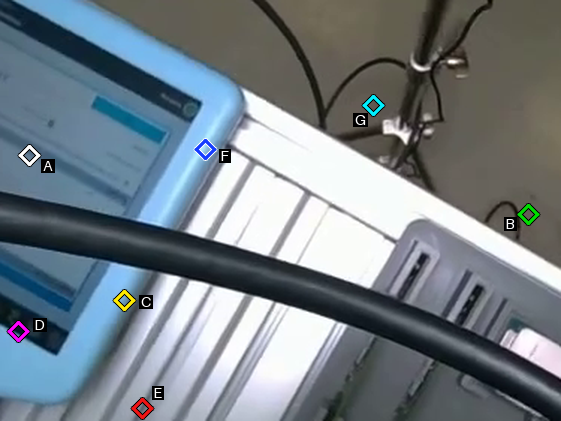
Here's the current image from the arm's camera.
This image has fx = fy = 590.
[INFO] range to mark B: 118.1 centimetres
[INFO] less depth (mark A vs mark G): mark A
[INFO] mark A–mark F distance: 10.3 centimetres
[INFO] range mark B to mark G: 40.0 centimetres
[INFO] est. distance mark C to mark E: 7.9 centimetres
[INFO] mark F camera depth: 34.8 centimetres
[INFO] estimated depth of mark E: 37.4 centimetres
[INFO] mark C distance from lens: 34.2 centimetres
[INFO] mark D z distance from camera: 34.6 centimetres
